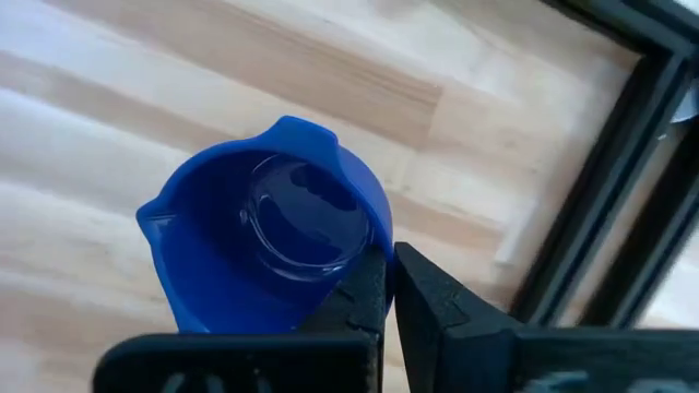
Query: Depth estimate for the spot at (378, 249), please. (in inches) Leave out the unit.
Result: 3.9
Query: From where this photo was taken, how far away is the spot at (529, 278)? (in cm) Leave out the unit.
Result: 23.1
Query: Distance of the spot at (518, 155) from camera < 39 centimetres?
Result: yes
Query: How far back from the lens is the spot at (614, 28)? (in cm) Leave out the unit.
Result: 19.0
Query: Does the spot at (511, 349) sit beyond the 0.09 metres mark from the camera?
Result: no
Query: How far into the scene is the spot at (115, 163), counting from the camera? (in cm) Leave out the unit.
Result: 18.3
